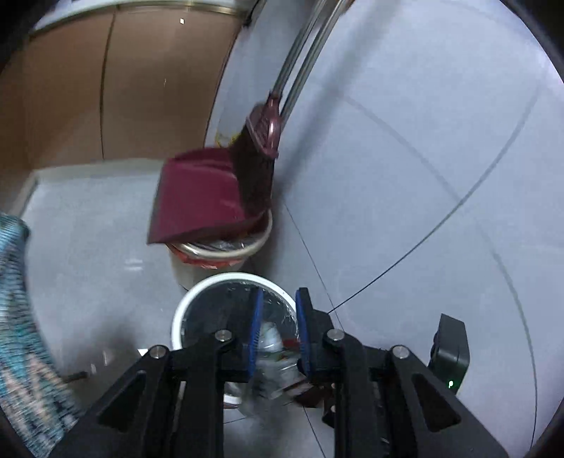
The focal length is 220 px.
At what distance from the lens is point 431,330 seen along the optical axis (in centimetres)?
22.5

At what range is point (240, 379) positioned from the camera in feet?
0.214

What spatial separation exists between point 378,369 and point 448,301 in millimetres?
236

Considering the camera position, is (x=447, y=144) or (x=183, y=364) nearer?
(x=183, y=364)

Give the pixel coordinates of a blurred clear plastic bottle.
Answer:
(273, 348)

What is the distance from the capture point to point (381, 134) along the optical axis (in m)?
0.288

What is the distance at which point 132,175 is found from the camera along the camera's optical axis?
0.786 m

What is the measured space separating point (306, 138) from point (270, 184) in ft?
0.615

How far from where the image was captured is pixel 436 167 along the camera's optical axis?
21.7 centimetres

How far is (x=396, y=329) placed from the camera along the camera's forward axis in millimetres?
278

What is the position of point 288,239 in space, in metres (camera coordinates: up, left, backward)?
(-0.006, -0.024, -0.549)

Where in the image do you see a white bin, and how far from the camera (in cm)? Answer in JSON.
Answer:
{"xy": [197, 292], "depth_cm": 36.1}

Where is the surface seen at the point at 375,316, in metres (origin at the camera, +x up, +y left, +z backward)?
(-0.132, -0.160, -0.319)

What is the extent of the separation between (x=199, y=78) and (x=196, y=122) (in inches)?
7.39

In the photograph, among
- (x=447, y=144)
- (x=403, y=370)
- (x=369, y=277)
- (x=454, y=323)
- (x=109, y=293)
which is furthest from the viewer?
(x=109, y=293)

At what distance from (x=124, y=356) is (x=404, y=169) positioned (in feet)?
2.472

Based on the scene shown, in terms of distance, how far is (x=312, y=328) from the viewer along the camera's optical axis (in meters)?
0.082

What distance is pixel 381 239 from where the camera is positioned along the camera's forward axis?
30.8cm

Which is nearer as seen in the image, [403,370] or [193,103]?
[403,370]
